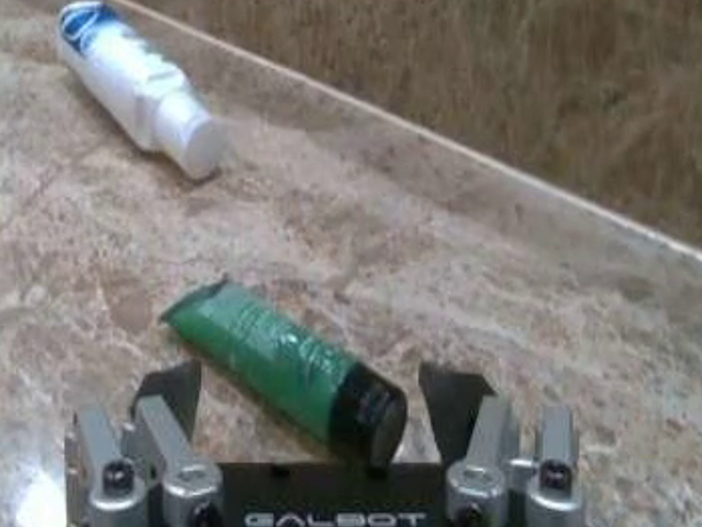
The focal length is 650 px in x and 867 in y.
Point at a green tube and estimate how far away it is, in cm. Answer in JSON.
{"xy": [351, 407], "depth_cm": 21.6}
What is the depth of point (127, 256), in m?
0.30
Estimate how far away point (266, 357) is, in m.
0.24
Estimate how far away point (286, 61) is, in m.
0.43
